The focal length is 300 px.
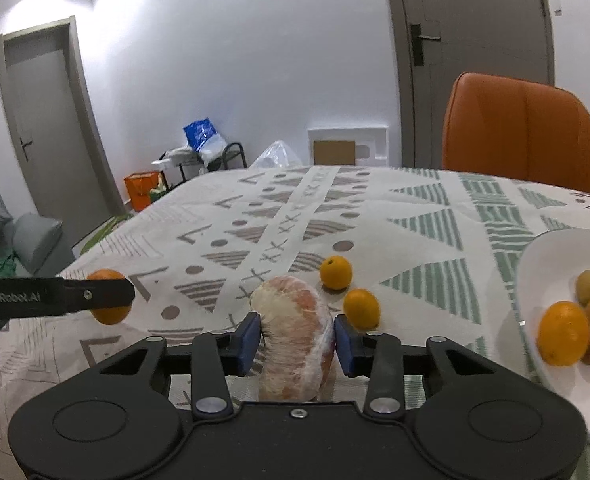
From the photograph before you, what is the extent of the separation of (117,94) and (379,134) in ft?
7.04

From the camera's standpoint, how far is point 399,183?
36.6cm

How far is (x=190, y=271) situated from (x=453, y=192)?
307 millimetres

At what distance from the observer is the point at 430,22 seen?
1067mm

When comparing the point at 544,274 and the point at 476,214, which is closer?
the point at 544,274

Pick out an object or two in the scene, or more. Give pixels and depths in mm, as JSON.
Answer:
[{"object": "white plate", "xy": [536, 265], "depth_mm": 158}, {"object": "orange chair", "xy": [523, 133], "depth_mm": 492}]

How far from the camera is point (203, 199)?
1.385ft

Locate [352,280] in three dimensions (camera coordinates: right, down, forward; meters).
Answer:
(0.044, 0.031, 0.222)

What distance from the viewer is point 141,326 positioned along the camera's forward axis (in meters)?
0.21

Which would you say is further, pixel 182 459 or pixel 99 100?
pixel 99 100

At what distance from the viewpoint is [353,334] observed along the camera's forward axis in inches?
4.08

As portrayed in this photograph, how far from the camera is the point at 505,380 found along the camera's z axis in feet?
0.18

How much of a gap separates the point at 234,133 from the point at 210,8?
35.43 inches

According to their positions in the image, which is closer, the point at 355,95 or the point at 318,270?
the point at 318,270

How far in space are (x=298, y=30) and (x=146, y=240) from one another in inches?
60.78

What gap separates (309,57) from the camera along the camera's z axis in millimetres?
1418

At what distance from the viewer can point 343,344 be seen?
10.7cm

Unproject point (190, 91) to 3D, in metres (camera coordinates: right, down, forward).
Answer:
(-0.725, -1.026, 1.776)
